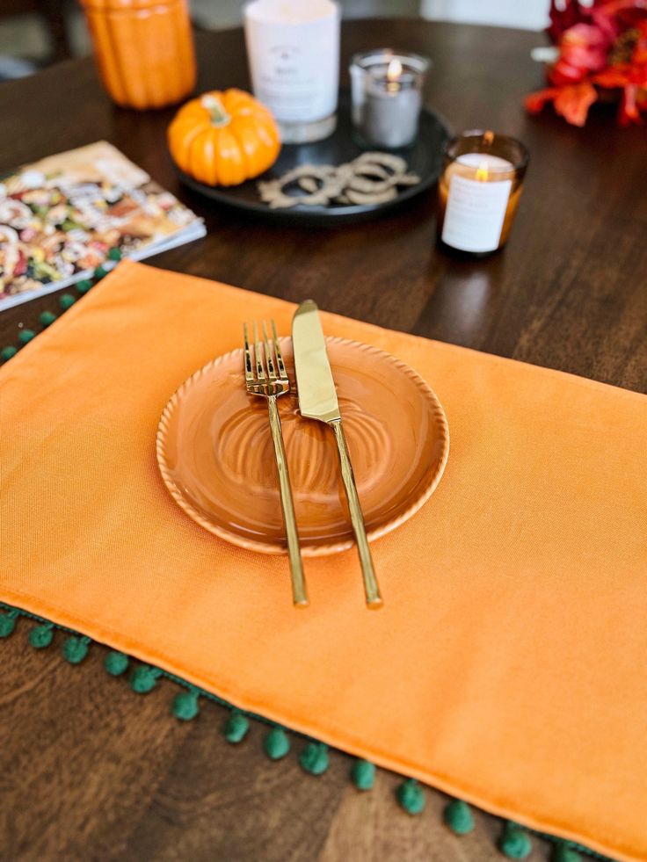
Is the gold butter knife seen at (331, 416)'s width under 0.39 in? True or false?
false
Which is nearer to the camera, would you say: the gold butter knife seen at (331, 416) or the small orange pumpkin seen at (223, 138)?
Going with the gold butter knife.
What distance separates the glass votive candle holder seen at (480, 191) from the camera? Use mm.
Somewhere near 640 mm.
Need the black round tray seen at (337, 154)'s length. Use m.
0.222 m.
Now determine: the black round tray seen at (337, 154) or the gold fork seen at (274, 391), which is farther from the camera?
The black round tray is more distant.
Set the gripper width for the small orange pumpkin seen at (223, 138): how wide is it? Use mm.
About 88 mm, judging by the image.
